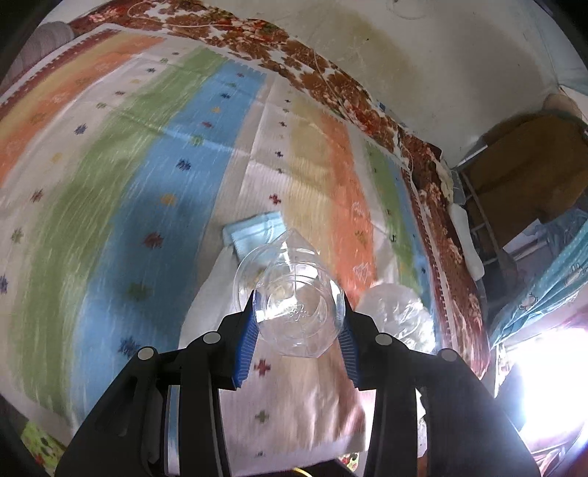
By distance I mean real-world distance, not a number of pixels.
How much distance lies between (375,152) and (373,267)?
48.9cm

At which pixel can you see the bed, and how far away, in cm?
(110, 165), 20.2 cm

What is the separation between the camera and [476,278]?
2.614 ft

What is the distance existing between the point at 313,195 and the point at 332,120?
0.399 metres

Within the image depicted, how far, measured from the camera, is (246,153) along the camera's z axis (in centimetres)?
34.5

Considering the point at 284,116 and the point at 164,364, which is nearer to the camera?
the point at 164,364

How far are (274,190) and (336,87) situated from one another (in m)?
0.704

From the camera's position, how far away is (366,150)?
67.8cm

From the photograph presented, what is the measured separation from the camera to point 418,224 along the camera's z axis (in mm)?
692

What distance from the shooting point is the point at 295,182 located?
37.5 centimetres

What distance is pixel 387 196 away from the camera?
0.614 m

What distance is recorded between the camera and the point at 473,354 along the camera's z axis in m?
0.535

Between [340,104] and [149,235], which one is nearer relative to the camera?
[149,235]

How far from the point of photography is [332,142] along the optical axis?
54.1cm

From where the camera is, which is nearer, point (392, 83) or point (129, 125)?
point (129, 125)

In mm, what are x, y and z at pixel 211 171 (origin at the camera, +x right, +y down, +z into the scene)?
(-121, -101, 294)

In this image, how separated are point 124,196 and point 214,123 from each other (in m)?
0.209

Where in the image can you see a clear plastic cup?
[294,293]

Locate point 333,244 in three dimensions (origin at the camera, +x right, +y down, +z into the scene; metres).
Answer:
(0.060, 0.002, 0.375)
